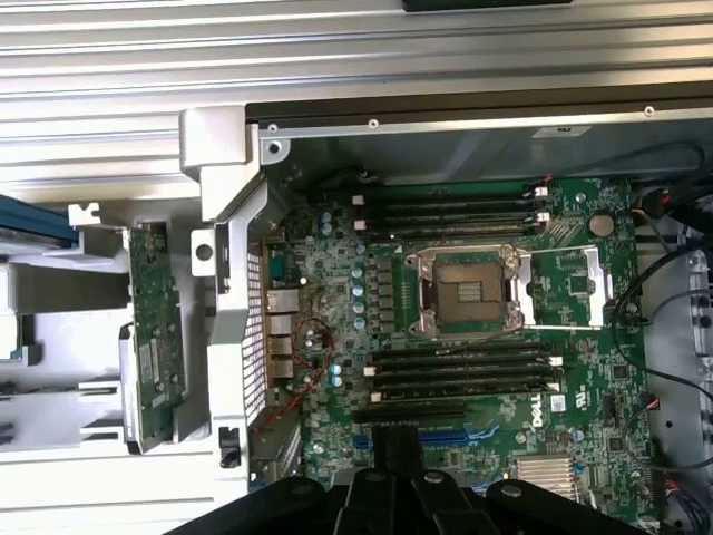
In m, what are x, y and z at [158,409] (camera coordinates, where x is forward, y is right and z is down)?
(0.320, -0.145, 0.101)

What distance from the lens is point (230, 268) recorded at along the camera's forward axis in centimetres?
23.2

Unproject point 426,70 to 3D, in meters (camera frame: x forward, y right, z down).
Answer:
(0.392, 0.063, -0.182)

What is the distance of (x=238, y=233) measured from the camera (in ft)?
0.752

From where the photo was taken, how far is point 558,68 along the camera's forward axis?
0.391m

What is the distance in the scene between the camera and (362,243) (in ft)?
1.189

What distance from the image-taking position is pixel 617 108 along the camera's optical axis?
21.7cm

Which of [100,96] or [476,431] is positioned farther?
[100,96]

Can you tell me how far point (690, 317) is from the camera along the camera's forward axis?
372 mm

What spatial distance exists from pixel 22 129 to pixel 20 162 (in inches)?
1.17

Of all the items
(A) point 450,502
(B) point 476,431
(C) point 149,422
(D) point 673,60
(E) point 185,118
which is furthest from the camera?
(D) point 673,60

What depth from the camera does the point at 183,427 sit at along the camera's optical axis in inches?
13.50

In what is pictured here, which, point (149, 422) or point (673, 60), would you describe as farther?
point (673, 60)

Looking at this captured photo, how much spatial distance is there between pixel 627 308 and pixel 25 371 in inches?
20.25

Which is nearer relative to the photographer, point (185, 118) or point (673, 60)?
point (185, 118)

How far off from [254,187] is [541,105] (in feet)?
0.496

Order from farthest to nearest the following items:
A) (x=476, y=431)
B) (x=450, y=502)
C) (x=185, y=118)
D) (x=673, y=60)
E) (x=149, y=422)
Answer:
(x=673, y=60) > (x=476, y=431) > (x=149, y=422) > (x=185, y=118) > (x=450, y=502)

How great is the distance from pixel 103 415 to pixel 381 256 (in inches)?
10.73

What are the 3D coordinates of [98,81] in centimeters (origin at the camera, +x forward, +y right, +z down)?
(39.3, -23.3, -17.3)

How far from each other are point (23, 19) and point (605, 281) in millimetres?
542

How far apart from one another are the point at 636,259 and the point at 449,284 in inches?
6.31

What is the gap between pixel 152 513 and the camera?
0.373 meters

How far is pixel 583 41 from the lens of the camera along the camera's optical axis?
0.392 metres
